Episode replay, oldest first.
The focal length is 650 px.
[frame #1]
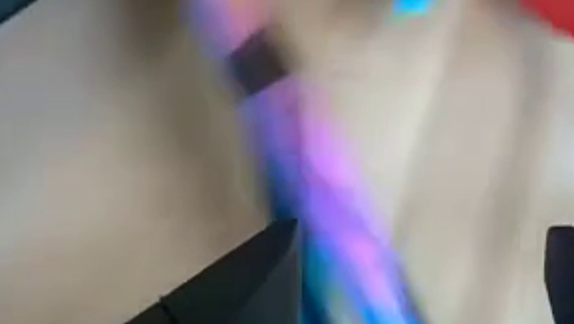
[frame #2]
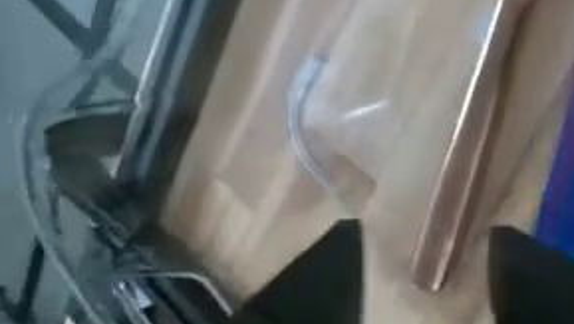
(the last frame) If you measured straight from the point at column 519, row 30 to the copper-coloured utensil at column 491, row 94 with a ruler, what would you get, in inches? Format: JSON {"value_in": 0.9}
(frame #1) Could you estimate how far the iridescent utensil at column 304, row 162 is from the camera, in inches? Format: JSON {"value_in": 5.3}
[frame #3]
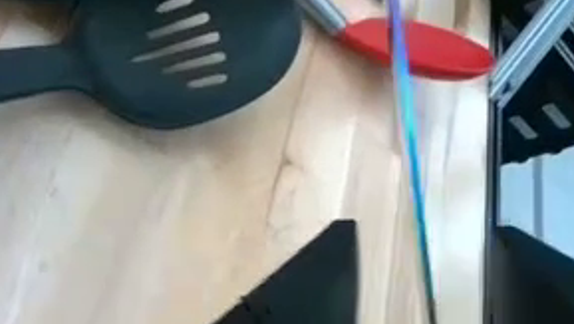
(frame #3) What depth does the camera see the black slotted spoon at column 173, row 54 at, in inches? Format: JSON {"value_in": 10.7}
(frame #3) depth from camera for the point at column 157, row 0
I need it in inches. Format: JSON {"value_in": 10.7}
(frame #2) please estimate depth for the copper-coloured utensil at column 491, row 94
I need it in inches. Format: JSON {"value_in": 8.2}
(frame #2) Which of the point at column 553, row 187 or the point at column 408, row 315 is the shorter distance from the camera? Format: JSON {"value": "point at column 553, row 187"}
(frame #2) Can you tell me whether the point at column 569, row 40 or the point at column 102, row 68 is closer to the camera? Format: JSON {"value": "point at column 569, row 40"}
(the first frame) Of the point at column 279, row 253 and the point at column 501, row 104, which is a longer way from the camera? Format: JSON {"value": "point at column 501, row 104"}
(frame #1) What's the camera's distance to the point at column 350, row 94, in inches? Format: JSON {"value_in": 7.0}
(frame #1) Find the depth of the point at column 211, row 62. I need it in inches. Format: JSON {"value_in": 5.8}
